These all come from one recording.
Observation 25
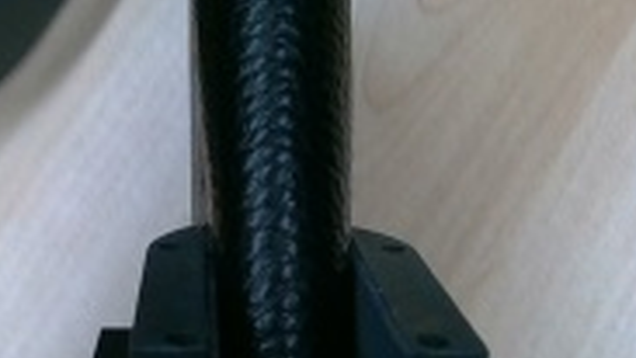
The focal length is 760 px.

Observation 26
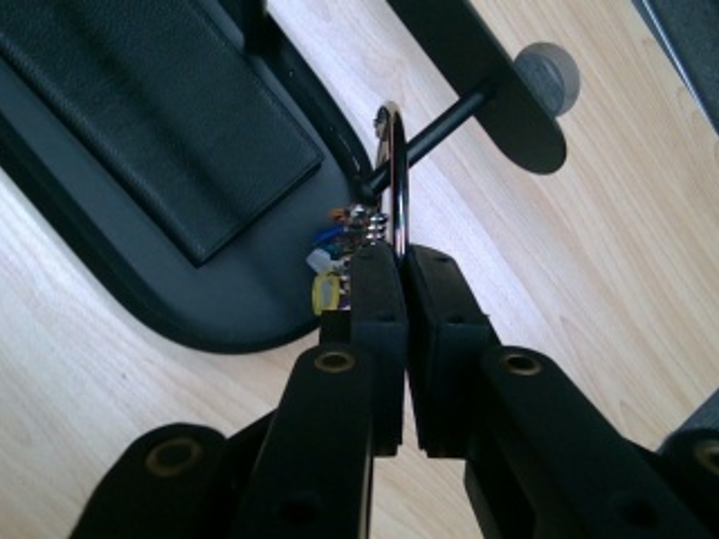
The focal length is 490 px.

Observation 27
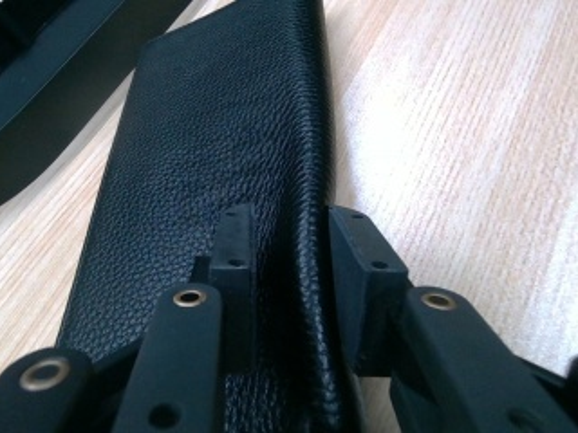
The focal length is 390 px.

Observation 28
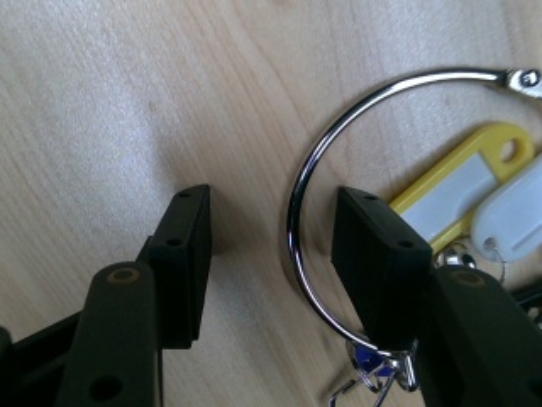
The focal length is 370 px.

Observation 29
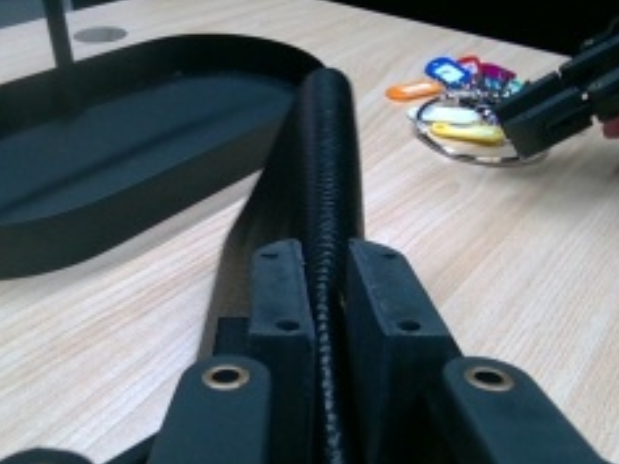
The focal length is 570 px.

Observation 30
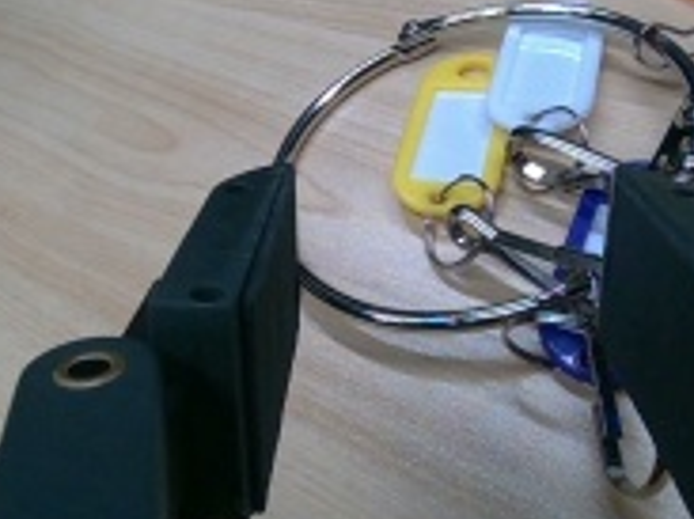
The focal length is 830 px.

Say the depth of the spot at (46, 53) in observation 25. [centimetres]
Depth: 21.4 cm.
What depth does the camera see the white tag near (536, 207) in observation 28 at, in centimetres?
The white tag near (536, 207) in observation 28 sits about 10.6 cm away.
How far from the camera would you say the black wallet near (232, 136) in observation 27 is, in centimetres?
It's about 13.1 cm away.
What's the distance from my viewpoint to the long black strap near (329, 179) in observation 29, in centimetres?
The camera is 18.0 cm from the long black strap near (329, 179) in observation 29.
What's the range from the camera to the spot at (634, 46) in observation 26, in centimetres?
It's roughly 33.3 cm from the lens.
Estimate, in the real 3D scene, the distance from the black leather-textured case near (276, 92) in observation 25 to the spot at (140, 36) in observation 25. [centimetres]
It comes to 12.8 cm.
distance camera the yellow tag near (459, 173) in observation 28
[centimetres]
Estimated at 10.2 cm.
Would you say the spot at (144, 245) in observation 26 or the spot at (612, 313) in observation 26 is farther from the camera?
Looks like the spot at (612, 313) in observation 26.
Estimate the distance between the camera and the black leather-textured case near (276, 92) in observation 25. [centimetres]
Its depth is about 9.7 cm.
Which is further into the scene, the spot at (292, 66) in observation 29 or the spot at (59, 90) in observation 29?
The spot at (292, 66) in observation 29 is farther.
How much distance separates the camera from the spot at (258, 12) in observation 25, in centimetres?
9.9 cm or so.
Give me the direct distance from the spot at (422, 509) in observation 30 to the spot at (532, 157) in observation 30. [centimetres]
I get 6.8 cm.
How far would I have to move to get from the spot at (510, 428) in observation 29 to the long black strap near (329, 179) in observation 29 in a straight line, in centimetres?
I get 12.4 cm.
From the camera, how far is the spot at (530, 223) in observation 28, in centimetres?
That's 10.7 cm.
